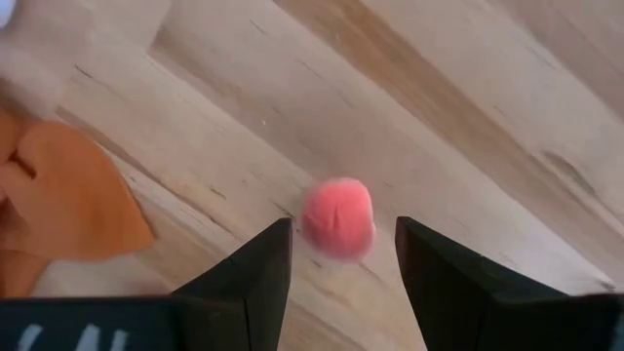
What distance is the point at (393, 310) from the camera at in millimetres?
152 mm
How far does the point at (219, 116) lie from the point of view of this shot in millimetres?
127 mm
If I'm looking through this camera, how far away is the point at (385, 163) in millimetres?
127 mm
